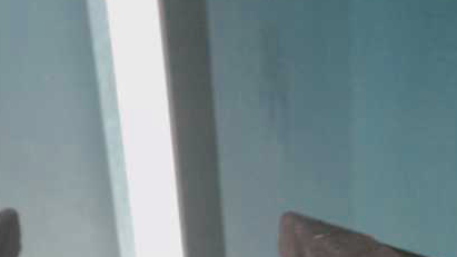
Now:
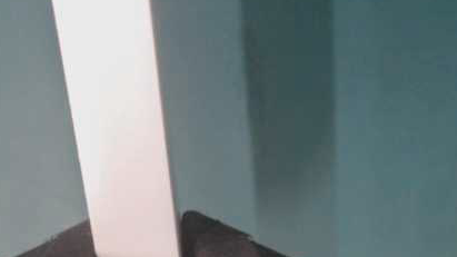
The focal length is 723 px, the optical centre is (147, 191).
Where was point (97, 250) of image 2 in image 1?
moved
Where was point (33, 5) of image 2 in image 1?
out of view
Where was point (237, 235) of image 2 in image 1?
on the gripper
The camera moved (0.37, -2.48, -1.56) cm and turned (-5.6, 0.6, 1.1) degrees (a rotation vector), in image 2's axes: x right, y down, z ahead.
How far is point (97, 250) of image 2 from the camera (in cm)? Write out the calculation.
Match in image 1: it moved, so can't triangulate
Estimated depth ≈ 12.0 cm
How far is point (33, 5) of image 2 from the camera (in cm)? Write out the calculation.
Match in image 1: out of view, so can't triangulate
Estimated depth ≈ 26.8 cm
